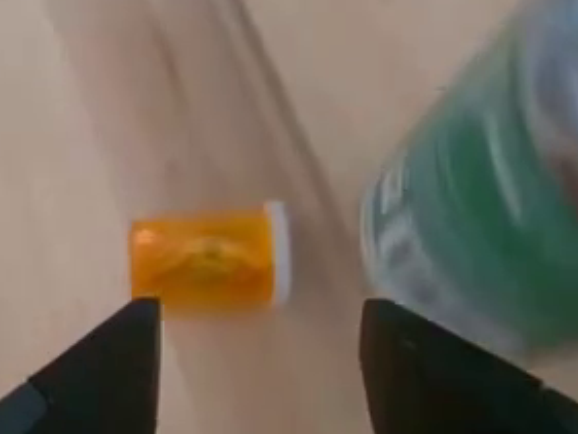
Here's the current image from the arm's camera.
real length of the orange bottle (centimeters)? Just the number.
6.9
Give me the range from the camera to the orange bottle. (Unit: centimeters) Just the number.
28.2
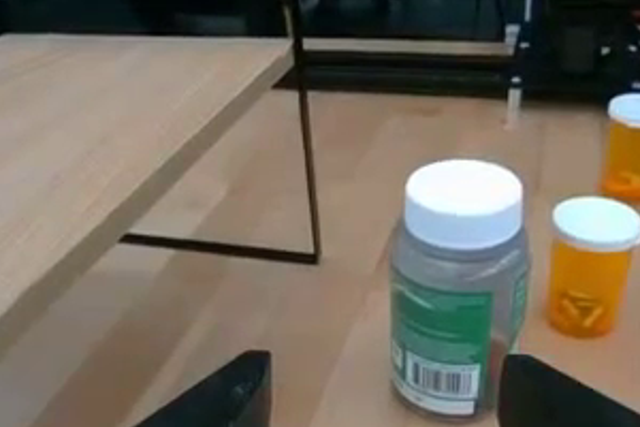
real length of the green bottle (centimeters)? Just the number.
12.6
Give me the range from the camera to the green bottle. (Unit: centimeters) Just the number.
30.2
